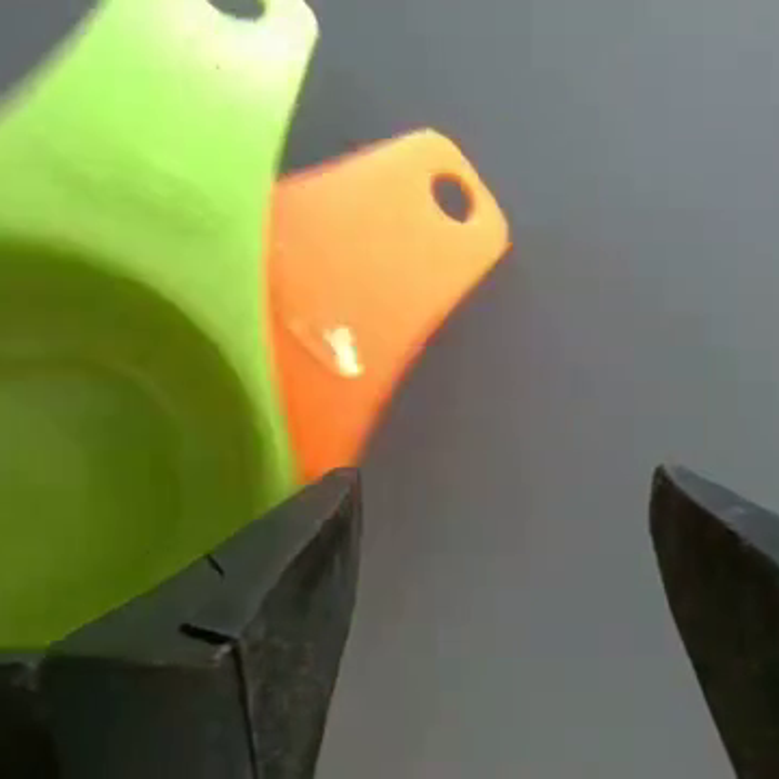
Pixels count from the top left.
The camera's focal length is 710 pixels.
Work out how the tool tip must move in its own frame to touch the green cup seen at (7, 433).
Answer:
Left by 0.082 meters; up by 0.011 meters; forward by 0.006 meters
